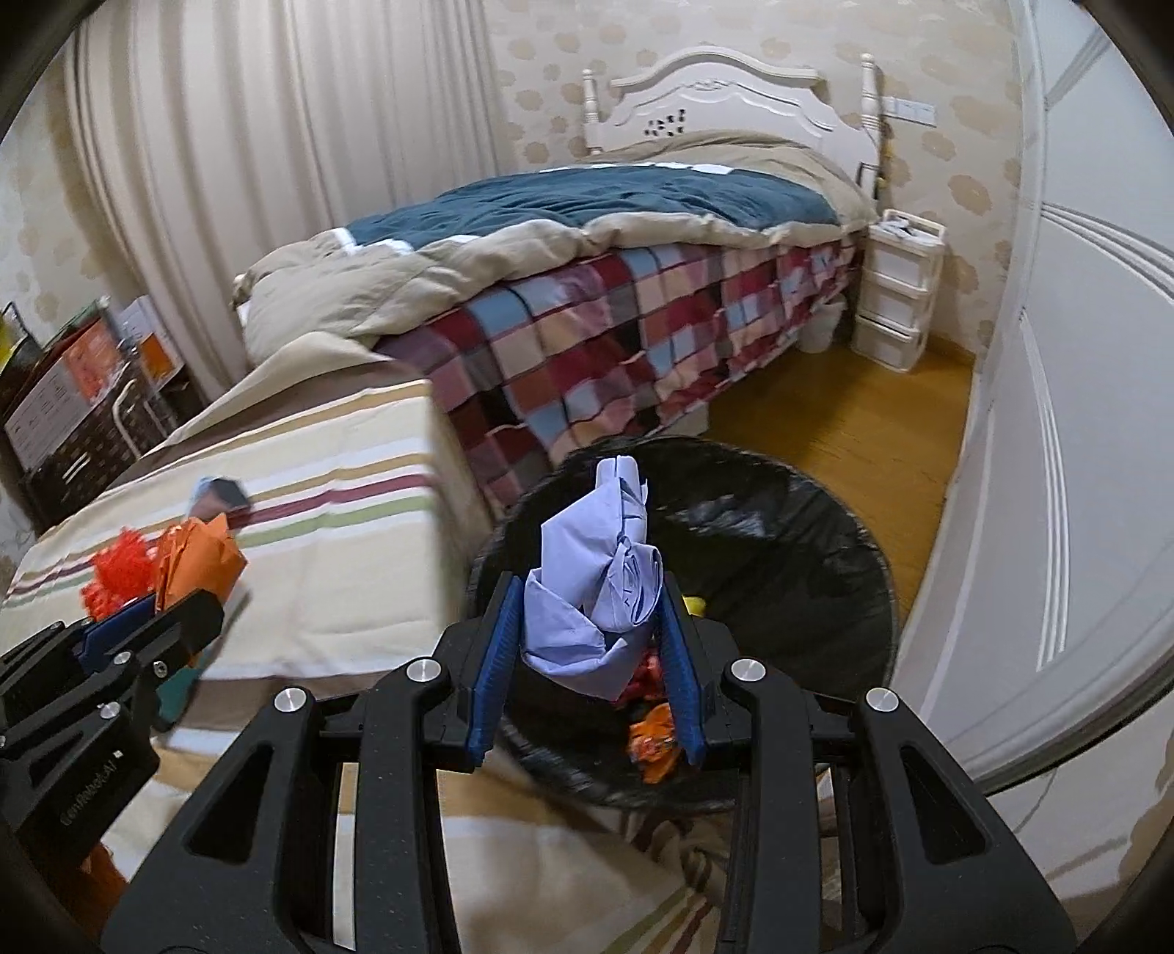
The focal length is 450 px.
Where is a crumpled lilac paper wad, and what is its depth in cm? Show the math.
Position in the image: (599, 580)
Edge pixels: (540, 559), (661, 589)
Apparent size = √((661 - 540)² + (589 - 559)²) = 125 px
Real size ≈ 3.3 cm
Distance from the camera = focal length × real size / apparent size = 450 × 3.3 / 125 = 11.9 cm
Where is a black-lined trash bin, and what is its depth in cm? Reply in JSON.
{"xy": [808, 529], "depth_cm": 30.0}
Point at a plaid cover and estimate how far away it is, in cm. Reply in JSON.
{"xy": [624, 338], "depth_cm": 68.4}
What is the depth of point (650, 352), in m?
0.738
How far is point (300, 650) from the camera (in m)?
0.166
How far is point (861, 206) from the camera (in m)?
1.167
